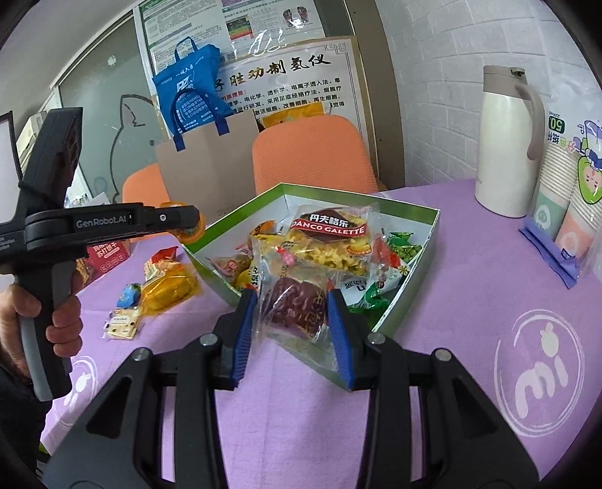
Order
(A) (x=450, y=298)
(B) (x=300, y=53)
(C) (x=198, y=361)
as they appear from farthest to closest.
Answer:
(B) (x=300, y=53) > (A) (x=450, y=298) > (C) (x=198, y=361)

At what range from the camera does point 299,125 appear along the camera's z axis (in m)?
0.648

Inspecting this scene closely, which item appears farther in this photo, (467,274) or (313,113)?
(313,113)

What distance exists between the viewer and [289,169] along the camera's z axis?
0.673m

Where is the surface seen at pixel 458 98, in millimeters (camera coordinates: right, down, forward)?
(443, -365, 406)

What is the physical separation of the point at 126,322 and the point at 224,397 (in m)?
0.208

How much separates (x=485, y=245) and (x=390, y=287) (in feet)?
0.641

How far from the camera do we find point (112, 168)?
107.2 cm

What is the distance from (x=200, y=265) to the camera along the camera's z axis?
0.261 metres

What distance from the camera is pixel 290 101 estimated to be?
860 mm

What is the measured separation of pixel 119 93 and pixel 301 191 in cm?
126.7

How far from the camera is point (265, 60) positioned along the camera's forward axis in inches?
29.62

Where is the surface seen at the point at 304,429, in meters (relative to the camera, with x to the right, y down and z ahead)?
(0.011, 0.158, 0.141)

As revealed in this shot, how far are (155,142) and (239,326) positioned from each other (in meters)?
1.262

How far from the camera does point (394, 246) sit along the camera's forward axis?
238mm

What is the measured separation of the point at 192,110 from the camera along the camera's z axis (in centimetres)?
76.7

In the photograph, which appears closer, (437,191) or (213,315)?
(213,315)

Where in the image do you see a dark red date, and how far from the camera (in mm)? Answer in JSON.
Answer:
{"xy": [297, 307], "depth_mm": 114}
